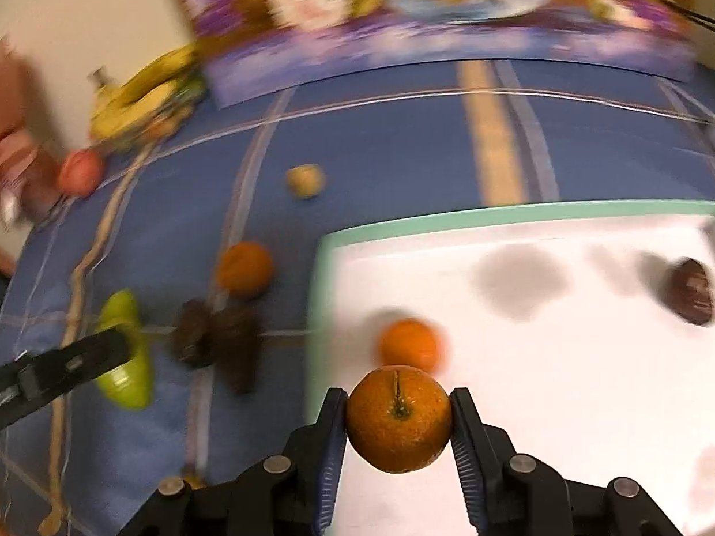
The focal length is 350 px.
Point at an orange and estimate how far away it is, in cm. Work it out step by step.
Pixel: (397, 411)
Edge pixels: (345, 419), (451, 419)
Apparent size = 451 - 345 = 106 px
Real size ≈ 3.3 cm
Depth = focal length * real size / apparent size = 350 * 3.3 / 106 = 10.9 cm
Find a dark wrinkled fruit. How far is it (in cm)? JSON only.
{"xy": [689, 294], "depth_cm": 15.3}
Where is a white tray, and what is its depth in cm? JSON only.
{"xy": [567, 352], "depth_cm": 17.9}
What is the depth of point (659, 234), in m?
0.193
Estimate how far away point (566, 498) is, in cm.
6.4
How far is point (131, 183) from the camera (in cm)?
33.7
